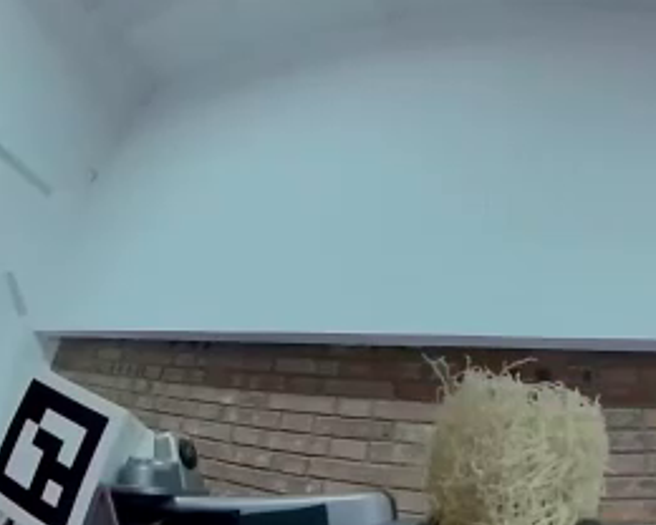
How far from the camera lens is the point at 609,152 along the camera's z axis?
0.939 m

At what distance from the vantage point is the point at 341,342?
1073 mm

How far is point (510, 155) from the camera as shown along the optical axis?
108.9cm

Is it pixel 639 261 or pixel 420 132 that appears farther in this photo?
pixel 420 132

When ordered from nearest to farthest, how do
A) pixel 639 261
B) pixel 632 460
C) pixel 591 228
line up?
1. pixel 632 460
2. pixel 639 261
3. pixel 591 228

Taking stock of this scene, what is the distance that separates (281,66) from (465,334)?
69.58 inches

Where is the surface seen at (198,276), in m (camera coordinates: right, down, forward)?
(-0.453, 0.041, 1.437)

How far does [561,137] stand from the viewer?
1046 mm

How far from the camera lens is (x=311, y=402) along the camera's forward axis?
1.130m

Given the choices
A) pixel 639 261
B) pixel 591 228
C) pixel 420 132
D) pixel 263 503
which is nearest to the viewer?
pixel 263 503

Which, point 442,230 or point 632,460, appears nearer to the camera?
point 632,460

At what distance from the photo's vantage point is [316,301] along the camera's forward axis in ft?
3.683

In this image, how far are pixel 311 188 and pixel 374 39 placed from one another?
967 millimetres

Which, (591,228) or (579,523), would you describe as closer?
(579,523)

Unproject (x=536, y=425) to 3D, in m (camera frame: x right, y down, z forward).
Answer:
(0.051, 0.042, 0.082)

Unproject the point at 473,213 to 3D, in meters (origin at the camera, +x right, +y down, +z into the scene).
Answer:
(0.392, -0.149, 1.034)

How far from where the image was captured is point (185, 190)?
178.8 centimetres

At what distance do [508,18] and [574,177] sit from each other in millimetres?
1075

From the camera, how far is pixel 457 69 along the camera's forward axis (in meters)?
1.440

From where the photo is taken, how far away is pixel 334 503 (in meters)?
0.159

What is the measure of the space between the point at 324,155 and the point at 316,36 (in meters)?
1.052

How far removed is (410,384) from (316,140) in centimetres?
99.2

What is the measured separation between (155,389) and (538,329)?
4.573ft
